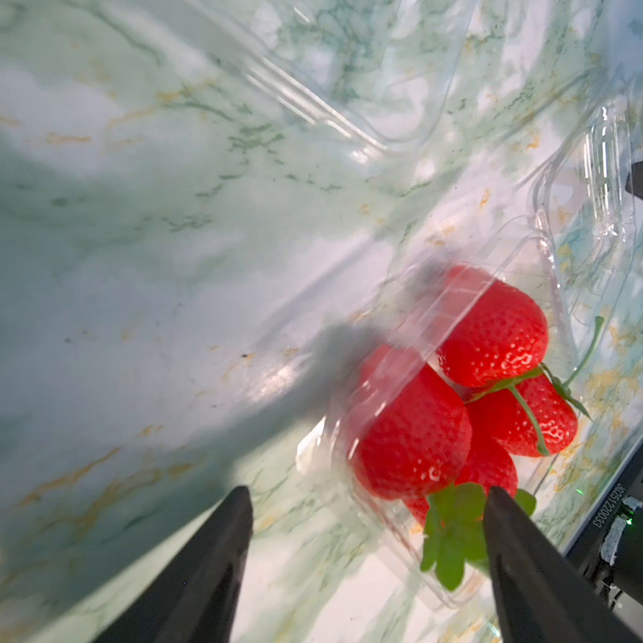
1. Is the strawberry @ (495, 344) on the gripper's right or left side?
right
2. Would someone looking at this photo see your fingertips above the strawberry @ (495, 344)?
no
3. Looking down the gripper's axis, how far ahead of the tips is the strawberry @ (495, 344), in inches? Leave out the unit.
1.7
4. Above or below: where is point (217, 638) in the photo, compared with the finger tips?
below
